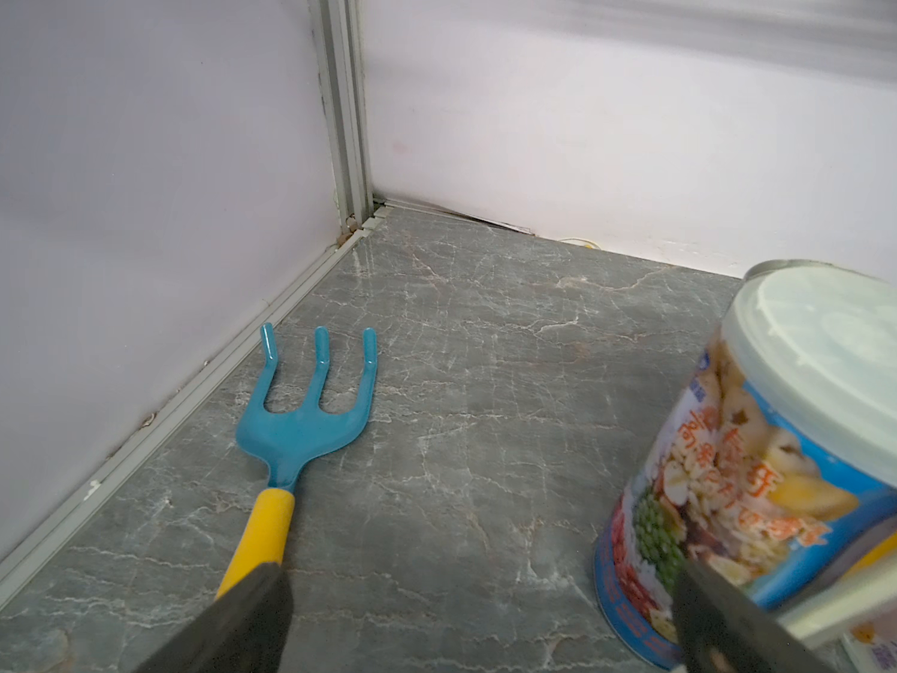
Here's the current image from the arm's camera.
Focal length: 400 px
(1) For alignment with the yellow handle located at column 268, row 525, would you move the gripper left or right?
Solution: left
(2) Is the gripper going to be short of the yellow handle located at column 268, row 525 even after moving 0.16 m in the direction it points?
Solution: No
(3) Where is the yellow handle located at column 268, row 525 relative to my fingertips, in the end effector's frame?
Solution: 0.093 m to the left, 0.058 m down, 0.067 m forward
